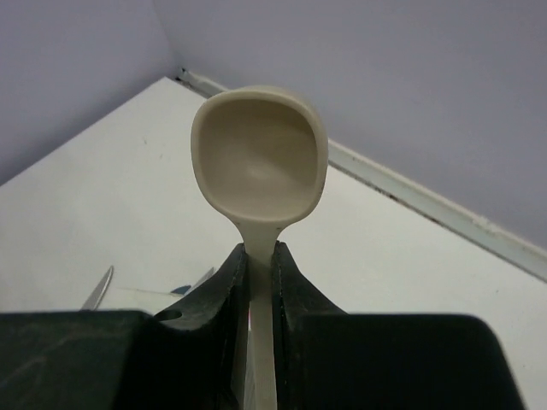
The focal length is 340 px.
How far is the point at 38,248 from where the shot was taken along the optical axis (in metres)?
0.453

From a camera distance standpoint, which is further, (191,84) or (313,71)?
(191,84)

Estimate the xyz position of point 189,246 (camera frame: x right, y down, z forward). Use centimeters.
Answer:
(-10.6, 4.8, 41.7)

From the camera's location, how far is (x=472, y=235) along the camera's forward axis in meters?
0.382

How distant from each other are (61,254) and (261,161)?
0.430 meters

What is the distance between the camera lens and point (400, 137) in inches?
16.42

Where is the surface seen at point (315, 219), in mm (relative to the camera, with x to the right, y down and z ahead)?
(49, 14, 412)

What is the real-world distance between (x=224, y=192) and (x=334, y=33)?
0.334 m

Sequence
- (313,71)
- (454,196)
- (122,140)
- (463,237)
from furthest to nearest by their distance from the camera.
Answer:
1. (122,140)
2. (313,71)
3. (454,196)
4. (463,237)

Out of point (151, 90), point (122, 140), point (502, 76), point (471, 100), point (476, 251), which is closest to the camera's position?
point (502, 76)

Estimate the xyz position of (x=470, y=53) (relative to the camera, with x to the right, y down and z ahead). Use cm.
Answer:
(16.8, -13.3, 28.7)

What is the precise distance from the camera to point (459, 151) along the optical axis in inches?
14.37

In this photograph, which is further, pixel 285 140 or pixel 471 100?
pixel 471 100

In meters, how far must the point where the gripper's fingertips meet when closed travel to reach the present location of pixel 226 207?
0.034

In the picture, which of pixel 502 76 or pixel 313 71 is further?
pixel 313 71

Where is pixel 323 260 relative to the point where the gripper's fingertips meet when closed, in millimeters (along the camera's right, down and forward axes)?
(59, 40, 230)

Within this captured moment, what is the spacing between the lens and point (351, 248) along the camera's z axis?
382 mm

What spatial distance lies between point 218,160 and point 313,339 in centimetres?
9.6

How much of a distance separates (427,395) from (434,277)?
0.357 meters

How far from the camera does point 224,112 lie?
11.2cm

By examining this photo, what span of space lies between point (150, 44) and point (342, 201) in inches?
18.97

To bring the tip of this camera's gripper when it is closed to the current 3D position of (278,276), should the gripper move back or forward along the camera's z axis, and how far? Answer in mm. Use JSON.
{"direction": "back", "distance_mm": 47}

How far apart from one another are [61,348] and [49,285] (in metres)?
0.472

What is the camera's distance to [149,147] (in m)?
0.539

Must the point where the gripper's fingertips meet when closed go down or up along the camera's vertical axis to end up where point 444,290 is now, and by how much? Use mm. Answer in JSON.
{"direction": "down", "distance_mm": 65}

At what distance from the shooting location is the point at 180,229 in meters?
0.434

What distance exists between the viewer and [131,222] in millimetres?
454
